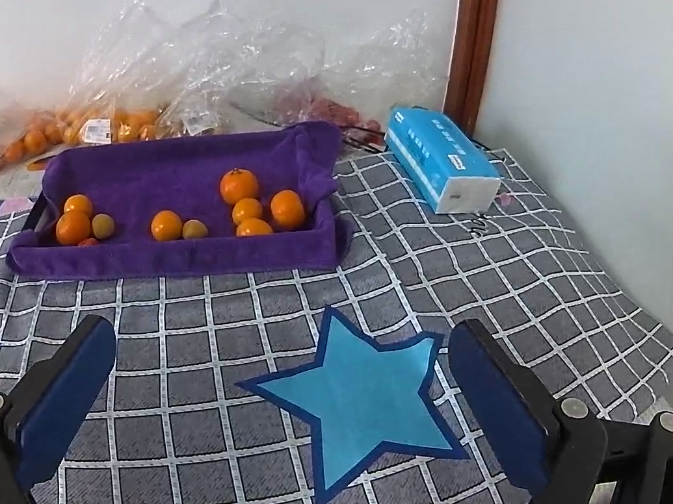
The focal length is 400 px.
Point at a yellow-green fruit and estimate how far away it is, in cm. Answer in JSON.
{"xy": [103, 225], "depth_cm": 39.4}
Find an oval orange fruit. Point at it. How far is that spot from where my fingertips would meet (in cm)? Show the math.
Where the fingertips would meet: at (286, 317), depth ≈ 12.9 cm
Oval orange fruit: at (240, 184), depth ≈ 43.3 cm
Ahead = object depth - fingertip depth = 43.3 - 12.9 = 30.4 cm
Right of the fingertips ≈ -4.7 cm
Down from the fingertips ≈ -6.1 cm
Straight-line distance = √(ahead² + right² + down²) = √(30.4² + (-4.7)² + (-6.1)²) = 31.4 cm
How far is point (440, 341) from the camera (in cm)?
29.5
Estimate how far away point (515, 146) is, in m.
0.602
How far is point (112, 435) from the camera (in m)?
0.235
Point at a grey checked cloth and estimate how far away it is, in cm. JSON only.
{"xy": [179, 495], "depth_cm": 21.0}
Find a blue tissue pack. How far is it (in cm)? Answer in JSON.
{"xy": [454, 176], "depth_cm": 40.5}
